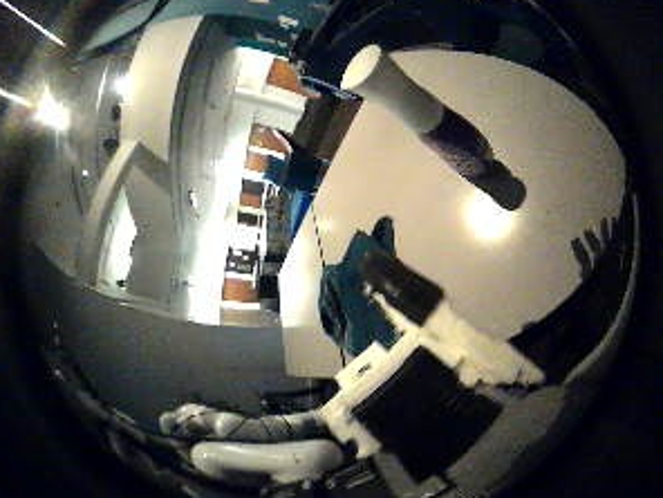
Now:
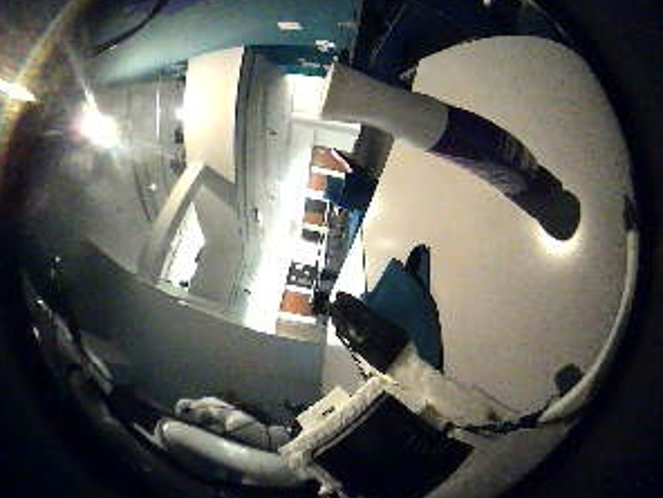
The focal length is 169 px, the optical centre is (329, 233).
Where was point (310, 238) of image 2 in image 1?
[248, 222]
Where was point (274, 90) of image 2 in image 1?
[221, 63]
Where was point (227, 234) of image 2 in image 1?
[160, 221]
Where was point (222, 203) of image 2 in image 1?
[155, 185]
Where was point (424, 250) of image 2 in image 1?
[388, 221]
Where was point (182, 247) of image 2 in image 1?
[114, 240]
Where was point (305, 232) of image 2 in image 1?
[243, 215]
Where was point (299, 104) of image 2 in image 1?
[243, 79]
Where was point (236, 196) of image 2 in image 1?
[169, 177]
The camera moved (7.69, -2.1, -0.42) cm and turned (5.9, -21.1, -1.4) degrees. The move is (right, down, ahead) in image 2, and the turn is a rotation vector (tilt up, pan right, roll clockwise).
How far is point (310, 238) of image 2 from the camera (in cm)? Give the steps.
In image 1: (248, 222)
Lens distortion: small
Corrected for the turn = (248, 222) rotated by (-5.9, 21.1, 1.4) degrees = (316, 239)
Shift in x = 316 - 310 = 6 px, too small to triangulate
Depth ~ 635.0 cm
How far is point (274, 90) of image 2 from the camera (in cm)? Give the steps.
In image 1: (221, 63)
Lens distortion: too large to triangulate
Depth ~ 376.4 cm
